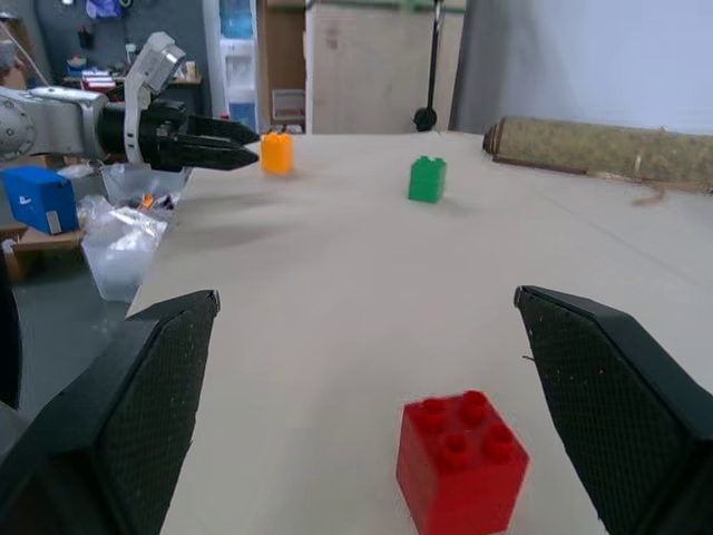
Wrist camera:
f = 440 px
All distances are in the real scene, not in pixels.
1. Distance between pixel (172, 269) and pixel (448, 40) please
1.187 metres
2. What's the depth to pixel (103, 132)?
0.379 metres
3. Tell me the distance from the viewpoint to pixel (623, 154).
0.575 metres
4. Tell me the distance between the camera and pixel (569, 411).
0.081 metres
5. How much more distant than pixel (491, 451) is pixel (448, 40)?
1.096 metres
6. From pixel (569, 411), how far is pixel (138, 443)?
0.074 metres
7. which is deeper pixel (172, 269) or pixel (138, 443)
pixel (172, 269)
